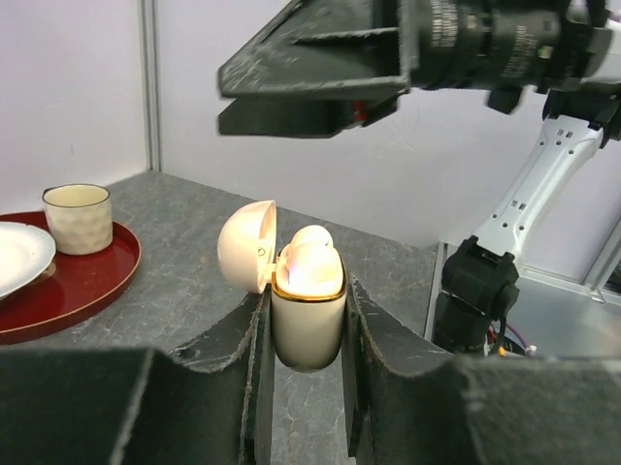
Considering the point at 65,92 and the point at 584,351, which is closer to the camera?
the point at 584,351

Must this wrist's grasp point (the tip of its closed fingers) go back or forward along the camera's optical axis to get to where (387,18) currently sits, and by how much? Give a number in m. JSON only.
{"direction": "forward", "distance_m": 0.020}

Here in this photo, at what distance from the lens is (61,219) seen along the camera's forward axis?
543 millimetres

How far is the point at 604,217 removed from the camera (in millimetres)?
688

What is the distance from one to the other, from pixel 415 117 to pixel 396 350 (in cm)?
71.2

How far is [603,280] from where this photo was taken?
2.357 feet

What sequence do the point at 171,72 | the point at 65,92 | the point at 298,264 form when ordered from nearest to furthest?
the point at 298,264
the point at 65,92
the point at 171,72

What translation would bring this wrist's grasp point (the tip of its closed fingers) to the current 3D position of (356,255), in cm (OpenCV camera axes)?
(7.8, 2.0, 56.7)

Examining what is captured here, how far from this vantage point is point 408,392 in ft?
0.15

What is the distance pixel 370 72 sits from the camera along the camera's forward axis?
0.562ft

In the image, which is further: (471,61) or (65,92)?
(65,92)

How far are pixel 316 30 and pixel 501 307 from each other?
416 millimetres

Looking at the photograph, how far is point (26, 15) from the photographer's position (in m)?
0.61

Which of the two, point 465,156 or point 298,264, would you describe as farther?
point 465,156

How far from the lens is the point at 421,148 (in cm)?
74.2

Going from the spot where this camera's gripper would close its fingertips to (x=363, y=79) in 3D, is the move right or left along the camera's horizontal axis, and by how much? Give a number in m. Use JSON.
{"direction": "right", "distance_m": 0.022}

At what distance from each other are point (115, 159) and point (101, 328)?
0.53 meters

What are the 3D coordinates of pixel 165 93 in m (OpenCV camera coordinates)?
(-0.354, -0.332, 0.887)

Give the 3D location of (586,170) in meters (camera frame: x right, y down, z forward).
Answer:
(0.481, -0.115, 0.669)

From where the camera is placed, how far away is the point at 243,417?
0.220 ft

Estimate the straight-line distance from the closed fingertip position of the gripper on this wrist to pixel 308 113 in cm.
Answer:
15.3

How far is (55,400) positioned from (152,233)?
0.70 metres

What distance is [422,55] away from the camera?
214mm

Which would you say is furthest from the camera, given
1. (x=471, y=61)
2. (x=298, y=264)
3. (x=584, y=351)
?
(x=584, y=351)

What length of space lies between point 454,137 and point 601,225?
12.39 inches

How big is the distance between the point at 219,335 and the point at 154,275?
53.5 cm

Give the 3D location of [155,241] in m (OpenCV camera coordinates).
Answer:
(-0.277, 0.012, 0.655)
